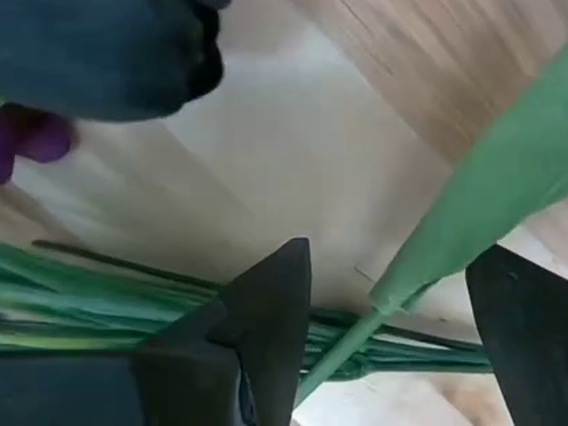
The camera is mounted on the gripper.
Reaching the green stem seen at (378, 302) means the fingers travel 0.1 inches left, 0.6 inches down and 0.1 inches forward.
